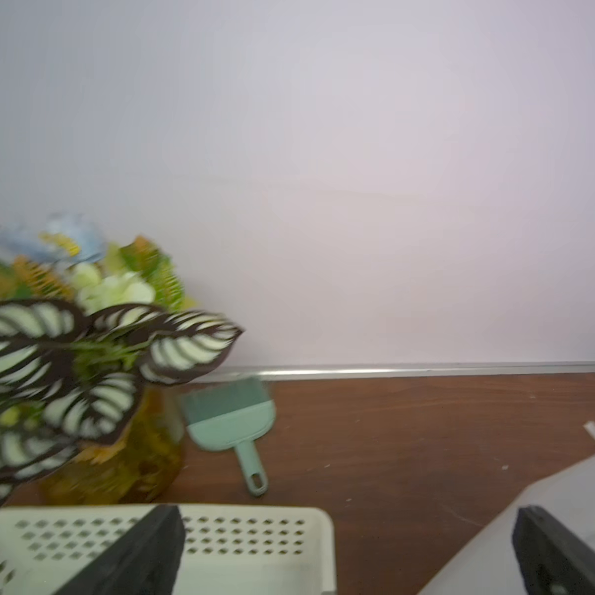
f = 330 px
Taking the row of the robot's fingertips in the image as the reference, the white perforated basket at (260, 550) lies below it.
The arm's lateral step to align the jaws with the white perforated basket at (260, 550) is 3 in to the left.
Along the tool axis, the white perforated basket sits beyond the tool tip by 5 in.
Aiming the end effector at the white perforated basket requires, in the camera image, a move down.
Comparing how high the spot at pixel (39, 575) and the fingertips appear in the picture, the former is lower.
